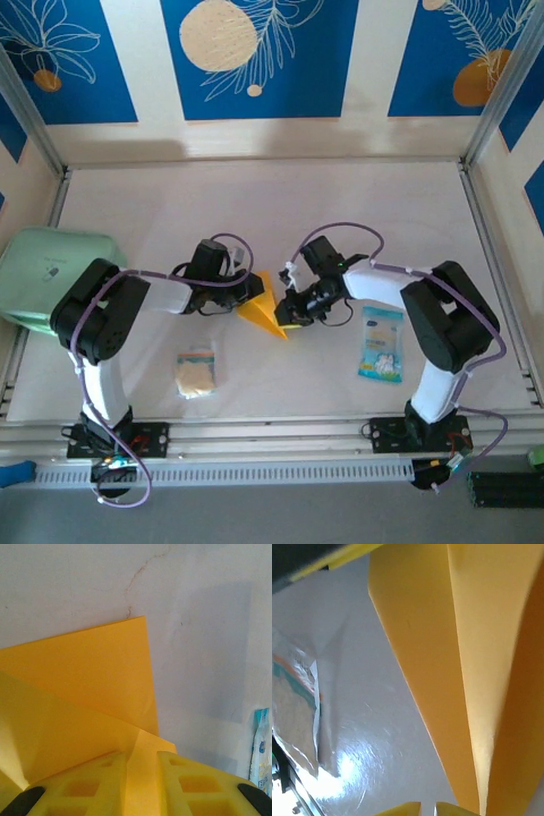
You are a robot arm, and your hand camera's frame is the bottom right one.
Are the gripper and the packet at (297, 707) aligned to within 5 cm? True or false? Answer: False.
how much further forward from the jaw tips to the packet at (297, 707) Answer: 5.9 in.
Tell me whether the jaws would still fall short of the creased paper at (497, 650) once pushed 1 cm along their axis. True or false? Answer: True.
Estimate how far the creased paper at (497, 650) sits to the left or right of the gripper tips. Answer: Right: 0.9 in.
